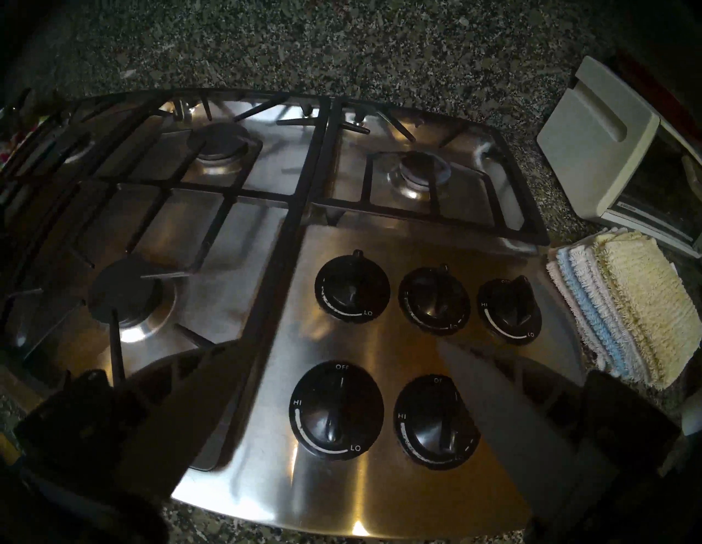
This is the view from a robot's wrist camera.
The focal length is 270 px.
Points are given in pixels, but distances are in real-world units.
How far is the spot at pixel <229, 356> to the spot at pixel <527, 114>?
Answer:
Somewhere around 58.2 cm.
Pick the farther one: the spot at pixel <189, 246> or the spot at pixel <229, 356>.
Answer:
The spot at pixel <189, 246>, by depth.
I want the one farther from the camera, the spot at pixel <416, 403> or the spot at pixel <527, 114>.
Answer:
The farther one is the spot at pixel <527, 114>.
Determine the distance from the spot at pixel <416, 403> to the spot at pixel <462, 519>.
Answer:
About 9.0 cm, straight-line.
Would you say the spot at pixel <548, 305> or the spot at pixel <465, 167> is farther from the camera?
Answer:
The spot at pixel <465, 167> is further.
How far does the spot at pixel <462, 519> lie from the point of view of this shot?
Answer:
That's 15.2 cm.
